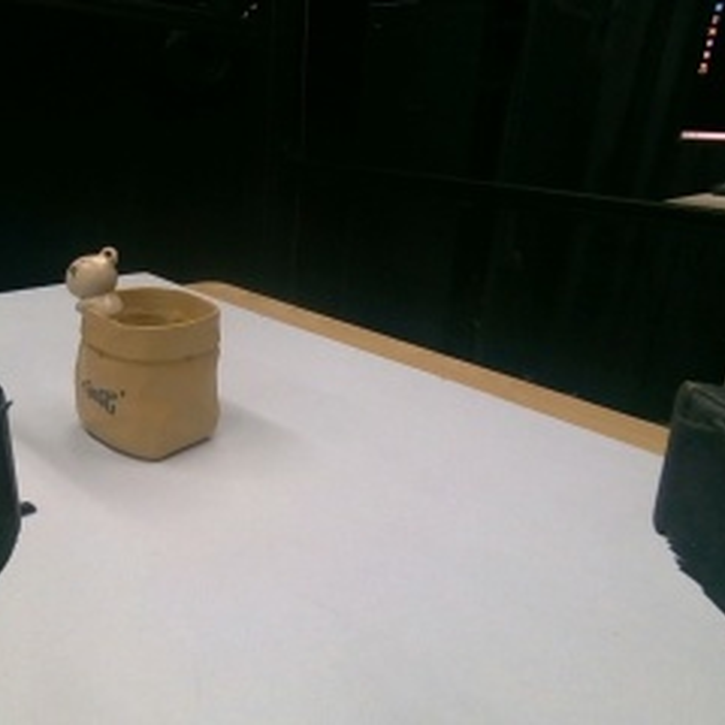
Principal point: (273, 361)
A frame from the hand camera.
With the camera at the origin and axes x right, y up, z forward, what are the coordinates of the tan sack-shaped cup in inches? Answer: (-2.5, -0.1, 13.3)
